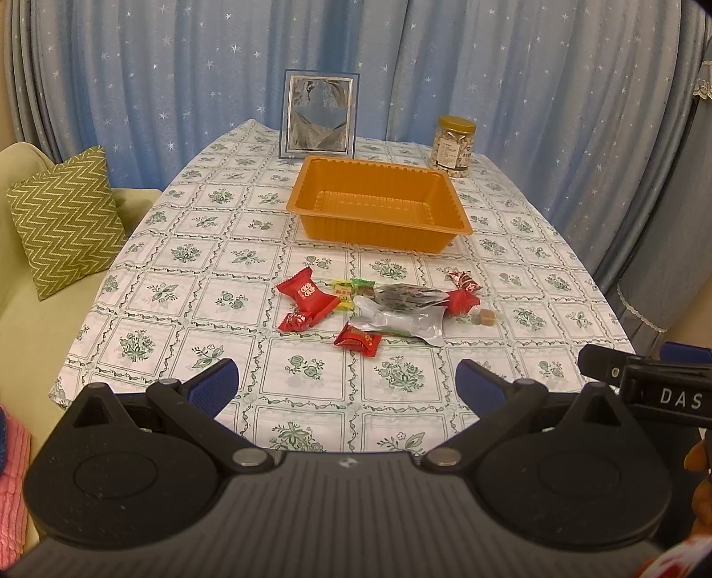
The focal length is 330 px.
Prompt: Camera distance of the spot at (375, 43)?
Response: 0.75 m

Prompt: Camera distance of the spot at (531, 285)?
Response: 0.48 m

Prompt: Camera distance of the spot at (101, 172)?
Response: 0.80 m

Prompt: Camera distance of the spot at (566, 111)?
Response: 0.85 m

Prompt: Camera distance of the spot at (257, 62)?
Response: 0.81 m

Prompt: Camera distance of the spot at (432, 134)?
Response: 0.99 m

Prompt: Work out how far the spot at (101, 172) is from the spot at (565, 110).
Response: 1.55 m

